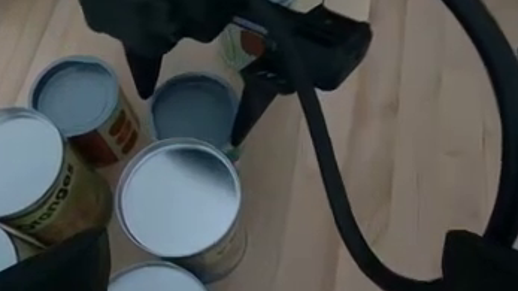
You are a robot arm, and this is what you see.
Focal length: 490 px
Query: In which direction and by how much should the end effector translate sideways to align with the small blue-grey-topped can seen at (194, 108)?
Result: Compared with the fingertips, the small blue-grey-topped can seen at (194, 108) sits off to the side by 4.3 cm left.
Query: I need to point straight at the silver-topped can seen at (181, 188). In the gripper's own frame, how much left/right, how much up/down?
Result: The in-plane displacement from the gripper axis to the silver-topped can seen at (181, 188) amounts to 4.4 cm left and 4.5 cm down.
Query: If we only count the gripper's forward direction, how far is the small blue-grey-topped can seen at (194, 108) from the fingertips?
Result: In the gripper's forward direction, the gap from the tips to the small blue-grey-topped can seen at (194, 108) measures 22.9 cm.
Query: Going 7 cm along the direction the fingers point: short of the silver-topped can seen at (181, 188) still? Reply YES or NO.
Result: YES.
